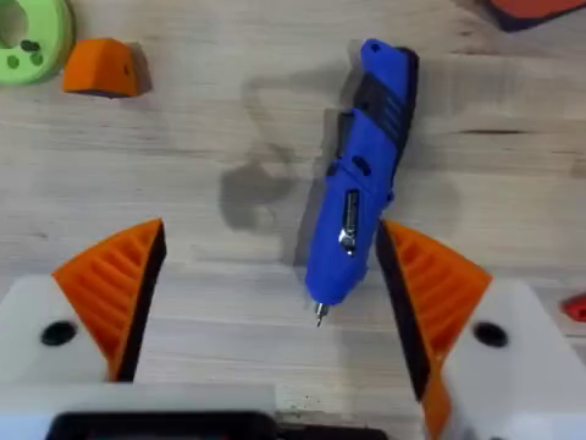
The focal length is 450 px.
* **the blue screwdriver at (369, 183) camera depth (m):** 0.334
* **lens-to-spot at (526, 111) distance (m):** 0.364
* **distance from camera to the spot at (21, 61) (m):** 0.327
